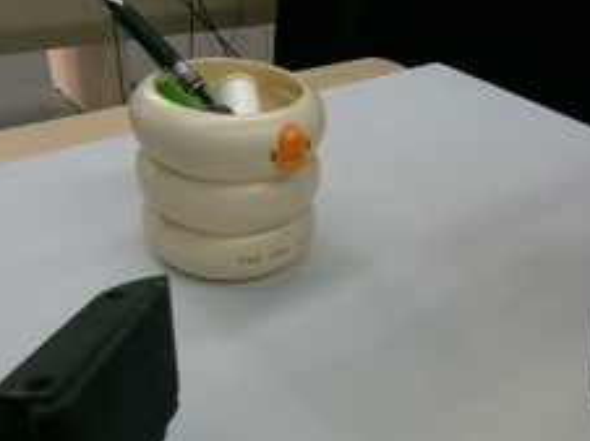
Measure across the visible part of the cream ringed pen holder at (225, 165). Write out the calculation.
Real size ≈ 12.8 cm
Opposite edges: (227, 58), (227, 277)
Size in the image = 277 − 58 = 219 px
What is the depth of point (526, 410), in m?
0.275
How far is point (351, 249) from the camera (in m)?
0.365
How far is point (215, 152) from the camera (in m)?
0.267
